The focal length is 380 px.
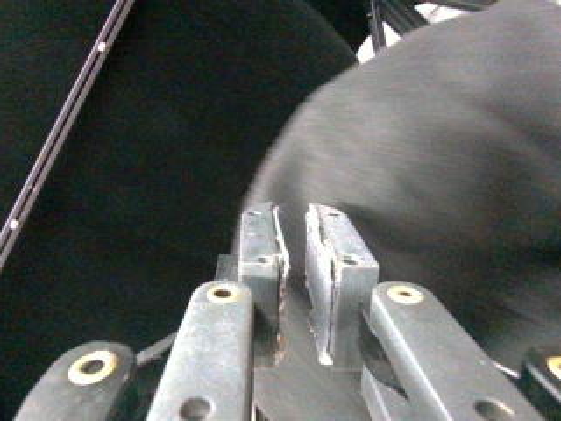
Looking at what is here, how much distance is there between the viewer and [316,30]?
141.0cm

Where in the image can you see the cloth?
(465, 165)

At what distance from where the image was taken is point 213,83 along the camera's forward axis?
1241mm

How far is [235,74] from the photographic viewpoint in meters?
1.278

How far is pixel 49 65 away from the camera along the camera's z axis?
3.211ft

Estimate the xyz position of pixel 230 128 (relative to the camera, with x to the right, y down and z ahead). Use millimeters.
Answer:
(-173, -280, 1301)

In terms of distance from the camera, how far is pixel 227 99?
4.184ft

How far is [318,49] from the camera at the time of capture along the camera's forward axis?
1.428 meters

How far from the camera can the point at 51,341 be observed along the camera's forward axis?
1124mm

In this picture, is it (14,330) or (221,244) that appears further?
(221,244)

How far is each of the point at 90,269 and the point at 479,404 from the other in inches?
49.71

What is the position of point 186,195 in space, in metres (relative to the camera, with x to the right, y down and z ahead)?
(-0.316, -0.050, 1.261)

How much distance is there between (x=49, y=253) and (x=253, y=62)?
89.2 cm

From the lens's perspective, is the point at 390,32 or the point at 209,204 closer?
the point at 209,204

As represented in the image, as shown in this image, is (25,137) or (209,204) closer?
(25,137)

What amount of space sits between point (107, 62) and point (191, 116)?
29.0 cm

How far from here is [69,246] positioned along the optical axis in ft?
3.607

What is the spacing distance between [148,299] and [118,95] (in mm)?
657
